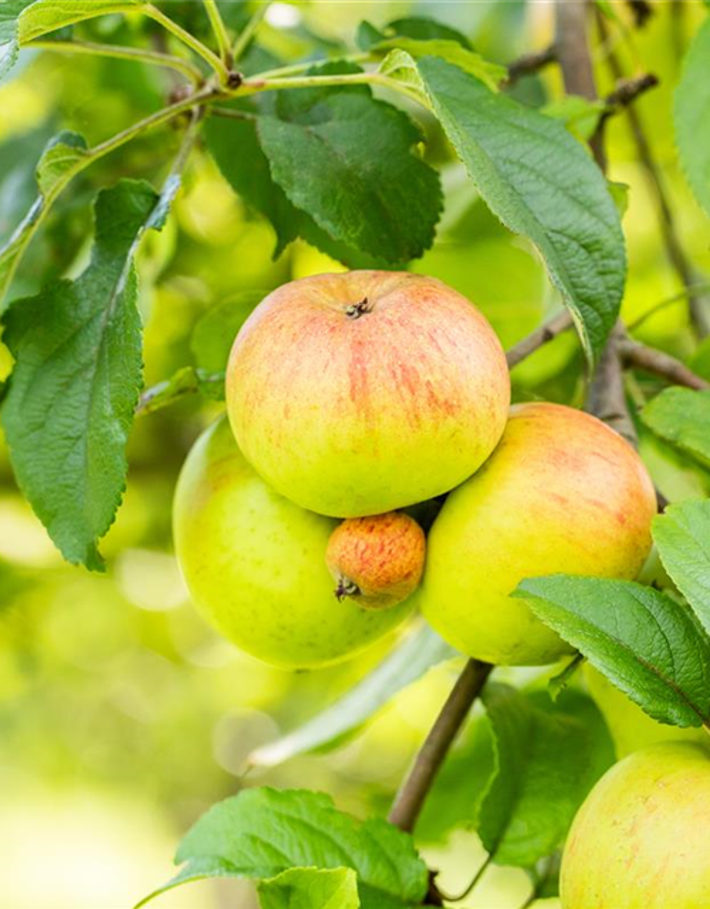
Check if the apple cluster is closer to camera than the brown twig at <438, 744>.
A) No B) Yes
B
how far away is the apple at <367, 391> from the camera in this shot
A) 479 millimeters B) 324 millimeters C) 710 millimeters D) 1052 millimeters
A
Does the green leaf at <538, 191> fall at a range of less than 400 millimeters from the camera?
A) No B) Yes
A
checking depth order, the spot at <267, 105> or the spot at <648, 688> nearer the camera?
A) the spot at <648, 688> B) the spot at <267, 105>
A
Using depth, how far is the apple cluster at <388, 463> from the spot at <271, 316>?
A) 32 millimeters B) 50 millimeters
B
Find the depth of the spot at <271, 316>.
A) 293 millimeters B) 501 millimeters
B
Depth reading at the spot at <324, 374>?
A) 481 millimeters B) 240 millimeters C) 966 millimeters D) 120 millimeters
A
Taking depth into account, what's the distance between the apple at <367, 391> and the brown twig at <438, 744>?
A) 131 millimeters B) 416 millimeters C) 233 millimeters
A
